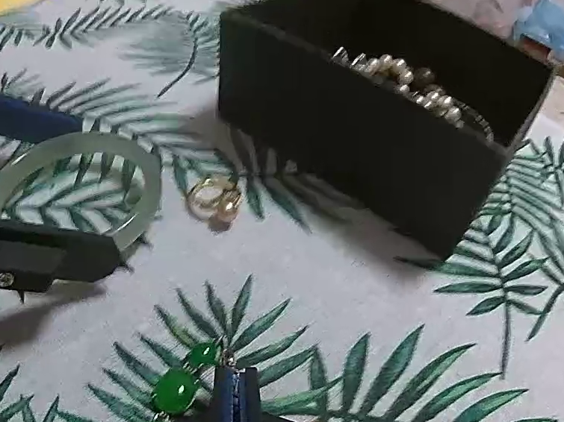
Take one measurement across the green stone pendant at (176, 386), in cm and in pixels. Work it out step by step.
Real size ~ 1.4 cm
Endpoints: (164, 413), (184, 371)
Size in pixels = sqrt((184 - 164)**2 + (413 - 371)**2) = 47 px
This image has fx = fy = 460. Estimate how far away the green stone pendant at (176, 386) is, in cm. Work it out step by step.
Distance = focal length * real size / size in pixels = 460 * 1.4 / 47 = 13.7 cm
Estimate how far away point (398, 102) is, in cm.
14.2
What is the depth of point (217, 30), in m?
0.285
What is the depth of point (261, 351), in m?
0.143
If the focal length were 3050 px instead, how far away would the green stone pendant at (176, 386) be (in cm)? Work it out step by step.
Distance = focal length * real size / size in pixels = 3050 * 1.4 / 47 = 90.9 cm
